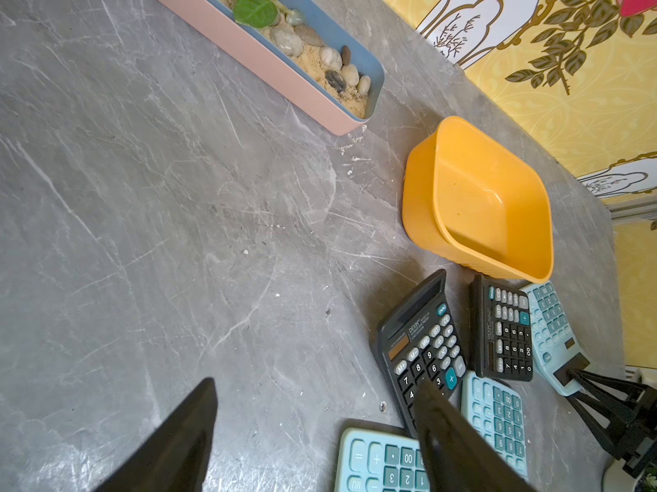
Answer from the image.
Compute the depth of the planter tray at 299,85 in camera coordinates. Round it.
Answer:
Estimated at 0.28 m.
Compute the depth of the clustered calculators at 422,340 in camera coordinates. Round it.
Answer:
Estimated at 0.32 m.
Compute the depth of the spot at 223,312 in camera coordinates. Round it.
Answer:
Estimated at 0.24 m.
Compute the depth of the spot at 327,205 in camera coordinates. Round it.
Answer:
Estimated at 0.31 m.
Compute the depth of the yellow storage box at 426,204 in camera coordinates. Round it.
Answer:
Estimated at 0.32 m.
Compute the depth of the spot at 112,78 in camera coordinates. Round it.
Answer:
Estimated at 0.22 m.
